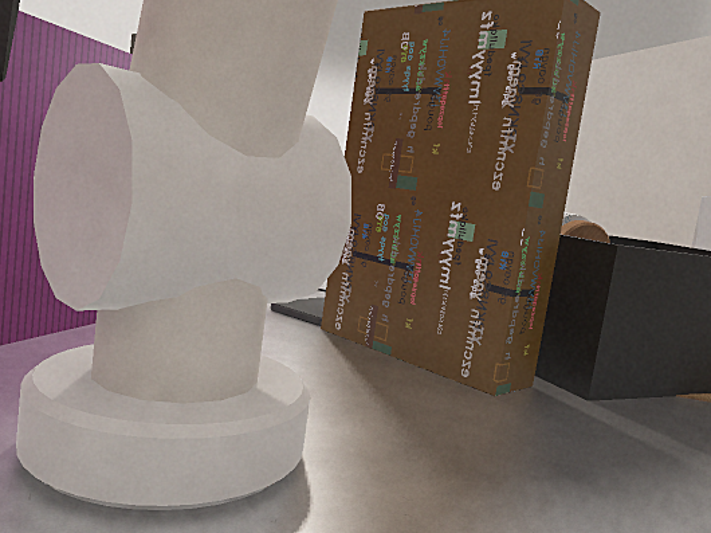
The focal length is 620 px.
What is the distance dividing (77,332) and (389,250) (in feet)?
0.806

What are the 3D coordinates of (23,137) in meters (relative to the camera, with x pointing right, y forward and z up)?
(-0.340, 0.656, 0.132)

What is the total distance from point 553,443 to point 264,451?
0.631 feet

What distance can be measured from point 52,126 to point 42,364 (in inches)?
4.15

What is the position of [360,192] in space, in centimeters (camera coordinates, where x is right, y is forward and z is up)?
(0.4, 54.4, 6.4)

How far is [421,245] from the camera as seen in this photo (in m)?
0.495

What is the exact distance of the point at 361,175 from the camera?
54.3cm

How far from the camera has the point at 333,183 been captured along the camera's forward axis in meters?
0.283

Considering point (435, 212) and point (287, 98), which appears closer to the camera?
point (287, 98)

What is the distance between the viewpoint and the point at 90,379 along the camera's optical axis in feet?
0.908

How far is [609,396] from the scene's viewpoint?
47.6cm

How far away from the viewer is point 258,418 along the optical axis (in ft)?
0.850

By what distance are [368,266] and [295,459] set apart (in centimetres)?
26.8

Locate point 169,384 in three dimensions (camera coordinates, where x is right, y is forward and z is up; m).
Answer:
(-0.077, 0.261, -0.049)

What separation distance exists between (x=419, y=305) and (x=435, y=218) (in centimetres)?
7.1

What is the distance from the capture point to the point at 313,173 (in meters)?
0.275

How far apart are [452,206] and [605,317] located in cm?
14.2

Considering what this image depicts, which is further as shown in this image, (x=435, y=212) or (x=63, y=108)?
(x=435, y=212)

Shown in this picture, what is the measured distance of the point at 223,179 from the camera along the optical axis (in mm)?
242

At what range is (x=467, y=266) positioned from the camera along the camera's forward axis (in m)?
0.463
